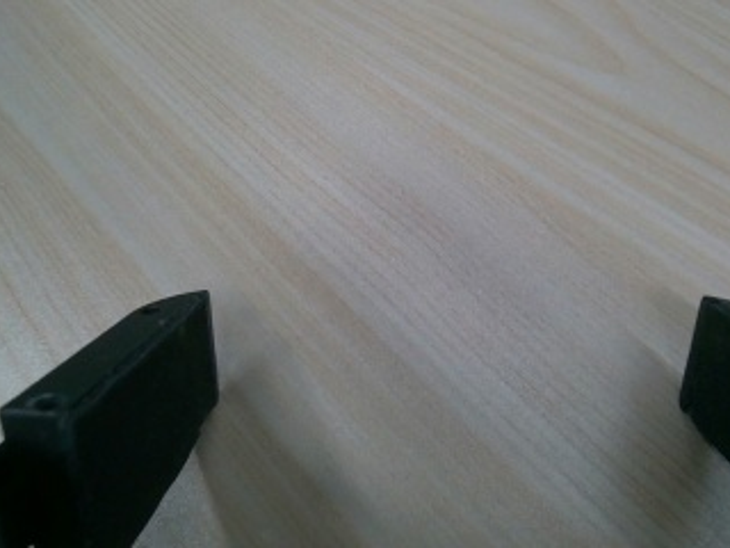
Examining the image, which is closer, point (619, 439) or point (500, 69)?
point (619, 439)

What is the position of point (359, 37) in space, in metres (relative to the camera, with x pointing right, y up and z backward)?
(-0.001, 0.070, -0.147)

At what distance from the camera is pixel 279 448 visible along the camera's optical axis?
0.10m

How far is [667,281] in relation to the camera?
10.6 centimetres

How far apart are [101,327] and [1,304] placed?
0.02 metres

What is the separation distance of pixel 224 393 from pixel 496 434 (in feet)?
0.18

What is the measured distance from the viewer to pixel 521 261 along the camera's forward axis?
0.362 ft

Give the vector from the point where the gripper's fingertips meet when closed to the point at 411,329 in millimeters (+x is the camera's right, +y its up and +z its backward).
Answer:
(-7, -5, 7)

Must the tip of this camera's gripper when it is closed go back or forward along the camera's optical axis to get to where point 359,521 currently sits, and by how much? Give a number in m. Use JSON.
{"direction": "back", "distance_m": 0.023}

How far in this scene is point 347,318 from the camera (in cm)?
10.7

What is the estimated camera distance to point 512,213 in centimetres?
11.6

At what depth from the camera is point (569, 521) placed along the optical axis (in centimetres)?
8.6

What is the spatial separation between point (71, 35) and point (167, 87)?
0.04 metres

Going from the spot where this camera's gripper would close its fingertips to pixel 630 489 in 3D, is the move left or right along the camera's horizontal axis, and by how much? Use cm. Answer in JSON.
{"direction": "right", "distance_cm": 3.2}

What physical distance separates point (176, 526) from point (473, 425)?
57 mm

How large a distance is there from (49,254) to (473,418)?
0.10 m

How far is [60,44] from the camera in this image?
6.01 inches

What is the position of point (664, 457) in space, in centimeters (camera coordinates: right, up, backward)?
(5.7, -3.5, -9.0)

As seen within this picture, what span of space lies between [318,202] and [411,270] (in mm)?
29

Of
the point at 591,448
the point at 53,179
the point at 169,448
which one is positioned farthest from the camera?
the point at 53,179

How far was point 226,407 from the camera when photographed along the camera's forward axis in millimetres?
100

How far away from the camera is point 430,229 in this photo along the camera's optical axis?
0.379 feet

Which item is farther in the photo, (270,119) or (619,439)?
(270,119)

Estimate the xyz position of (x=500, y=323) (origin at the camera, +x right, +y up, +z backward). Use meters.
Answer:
(0.029, -0.010, -0.104)

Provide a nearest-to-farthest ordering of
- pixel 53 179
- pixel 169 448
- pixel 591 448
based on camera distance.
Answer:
pixel 169 448 < pixel 591 448 < pixel 53 179

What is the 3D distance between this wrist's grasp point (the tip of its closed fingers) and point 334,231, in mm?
29
